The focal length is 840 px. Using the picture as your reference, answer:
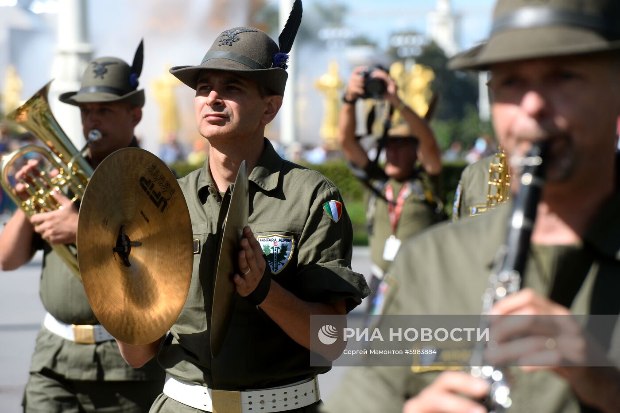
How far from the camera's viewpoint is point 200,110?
2.90 meters

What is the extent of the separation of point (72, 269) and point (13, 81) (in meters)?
51.7

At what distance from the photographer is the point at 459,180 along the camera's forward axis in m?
3.88

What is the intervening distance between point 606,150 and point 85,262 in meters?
1.65

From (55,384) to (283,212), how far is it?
173 cm

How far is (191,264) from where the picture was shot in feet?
9.04

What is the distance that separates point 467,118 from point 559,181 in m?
71.5

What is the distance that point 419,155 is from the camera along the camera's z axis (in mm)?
6535

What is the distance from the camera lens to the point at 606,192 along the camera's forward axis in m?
1.52

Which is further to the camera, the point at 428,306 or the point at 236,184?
the point at 236,184

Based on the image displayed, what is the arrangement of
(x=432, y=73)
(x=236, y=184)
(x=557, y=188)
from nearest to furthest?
(x=557, y=188), (x=236, y=184), (x=432, y=73)

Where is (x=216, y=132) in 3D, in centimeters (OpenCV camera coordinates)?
(-32, -25, 288)

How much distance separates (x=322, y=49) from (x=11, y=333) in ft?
196

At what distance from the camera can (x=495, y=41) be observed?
1.49m

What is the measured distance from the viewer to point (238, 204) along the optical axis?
2428 millimetres

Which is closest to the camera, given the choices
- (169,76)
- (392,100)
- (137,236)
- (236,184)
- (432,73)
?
(236,184)

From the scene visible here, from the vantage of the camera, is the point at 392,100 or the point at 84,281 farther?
the point at 392,100

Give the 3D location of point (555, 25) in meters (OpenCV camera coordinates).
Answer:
(0.41, -0.31, 1.42)

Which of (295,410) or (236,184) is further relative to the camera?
(295,410)

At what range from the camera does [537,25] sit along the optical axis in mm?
1436

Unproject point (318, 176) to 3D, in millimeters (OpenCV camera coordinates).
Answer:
(31, -108, 3006)

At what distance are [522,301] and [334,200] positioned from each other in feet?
5.56

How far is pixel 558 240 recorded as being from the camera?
151 cm
